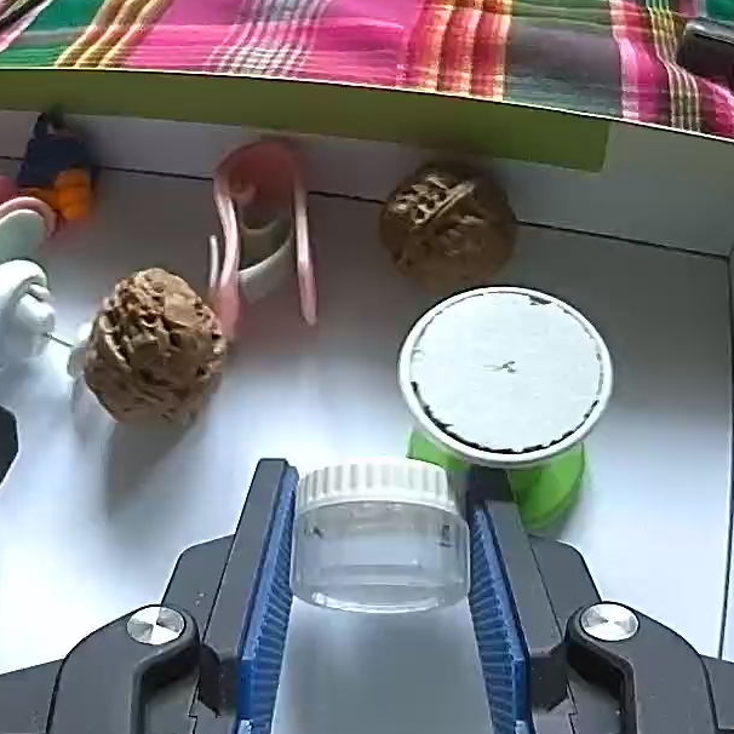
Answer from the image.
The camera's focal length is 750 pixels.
Prompt: Looking from the camera, should the label 'the white ribbed lid seen at (377,482) is on the left of the white knob seen at (9,314)' be rejected?
Response: yes

Prompt: For a person standing opposite the camera and facing it, which side of the white knob seen at (9,314) is the green-and-white spool seen at (504,402) on from their point of view, left or right?
Response: left

Prompt: Which side of the white ribbed lid seen at (377,482), right or left in the camera view, faces away from the green-and-white spool seen at (504,402)?
Response: left

Prompt: Once the picture is rotated 180 degrees, which would have the smaller top-origin y pixel value, the white knob seen at (9,314) or the white ribbed lid seen at (377,482)?
Response: the white ribbed lid

